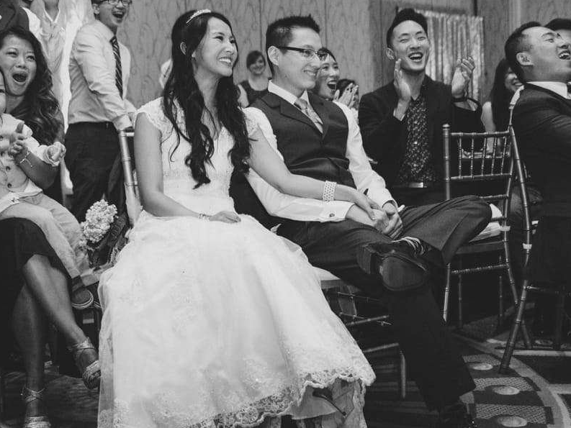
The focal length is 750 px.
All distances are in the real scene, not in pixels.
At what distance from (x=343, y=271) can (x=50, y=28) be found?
2.08 metres

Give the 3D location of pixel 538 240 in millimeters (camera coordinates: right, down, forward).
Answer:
(875, 92, 2566)

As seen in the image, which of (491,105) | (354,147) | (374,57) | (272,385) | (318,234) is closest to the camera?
(272,385)

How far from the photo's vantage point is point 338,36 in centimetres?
882

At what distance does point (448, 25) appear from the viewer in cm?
970

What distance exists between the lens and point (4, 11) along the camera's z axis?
10.5ft

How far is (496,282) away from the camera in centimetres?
421

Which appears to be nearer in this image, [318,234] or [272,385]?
[272,385]

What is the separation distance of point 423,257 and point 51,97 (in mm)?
1505

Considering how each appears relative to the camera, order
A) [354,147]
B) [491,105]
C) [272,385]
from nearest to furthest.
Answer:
[272,385] < [354,147] < [491,105]

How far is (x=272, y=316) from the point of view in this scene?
73.2 inches

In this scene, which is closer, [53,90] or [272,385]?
[272,385]

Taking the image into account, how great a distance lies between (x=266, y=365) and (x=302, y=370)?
112mm

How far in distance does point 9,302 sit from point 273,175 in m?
0.89

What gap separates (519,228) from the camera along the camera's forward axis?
127 inches

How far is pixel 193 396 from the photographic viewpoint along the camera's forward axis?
178cm

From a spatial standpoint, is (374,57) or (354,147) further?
(374,57)

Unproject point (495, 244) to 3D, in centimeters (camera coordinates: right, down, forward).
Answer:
(89, 13, 317)

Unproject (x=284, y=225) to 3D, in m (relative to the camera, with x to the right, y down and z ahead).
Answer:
(0.00, 0.04, 2.42)

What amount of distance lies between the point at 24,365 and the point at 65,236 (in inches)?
17.1

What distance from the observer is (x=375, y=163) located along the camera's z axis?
3427mm

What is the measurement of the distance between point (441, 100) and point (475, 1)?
744 cm

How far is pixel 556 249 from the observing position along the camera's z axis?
8.21 ft
